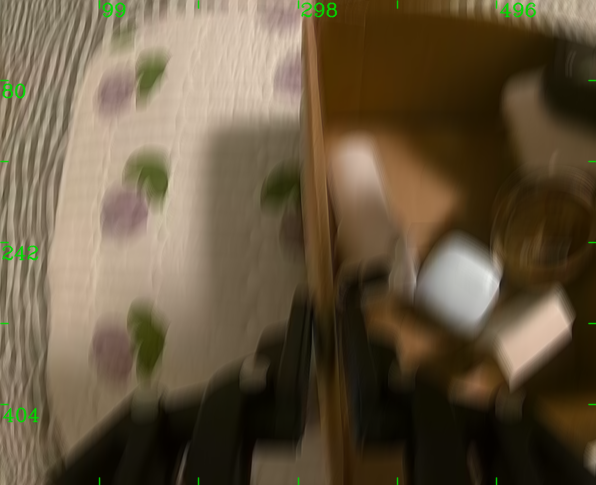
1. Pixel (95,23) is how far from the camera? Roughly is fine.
0.28 meters.
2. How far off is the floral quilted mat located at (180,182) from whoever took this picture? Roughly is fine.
0.23 meters.
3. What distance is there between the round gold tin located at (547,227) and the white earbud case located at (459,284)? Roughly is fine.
0.07 meters.
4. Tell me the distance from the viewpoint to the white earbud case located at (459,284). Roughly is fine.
0.17 meters.
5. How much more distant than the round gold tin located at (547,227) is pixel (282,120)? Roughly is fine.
0.05 meters.
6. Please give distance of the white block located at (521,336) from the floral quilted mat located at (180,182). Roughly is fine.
0.23 meters.
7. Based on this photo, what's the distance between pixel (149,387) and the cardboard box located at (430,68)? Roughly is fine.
0.26 meters.
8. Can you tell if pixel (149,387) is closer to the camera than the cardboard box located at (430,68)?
No.
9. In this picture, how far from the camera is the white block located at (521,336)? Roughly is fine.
0.15 meters.
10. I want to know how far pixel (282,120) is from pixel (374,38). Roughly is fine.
0.09 meters.
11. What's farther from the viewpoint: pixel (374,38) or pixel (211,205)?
Pixel (211,205).
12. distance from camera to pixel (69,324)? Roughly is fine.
0.22 meters.
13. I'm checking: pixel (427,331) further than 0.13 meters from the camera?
Yes.
